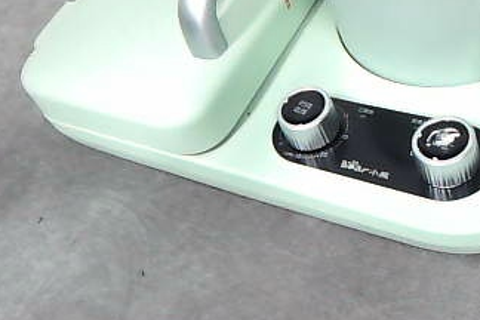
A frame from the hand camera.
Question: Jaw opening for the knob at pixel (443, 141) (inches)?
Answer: Maybe 1.3 in.

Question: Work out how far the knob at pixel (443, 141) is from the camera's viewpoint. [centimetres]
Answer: 34.7 cm from the camera.

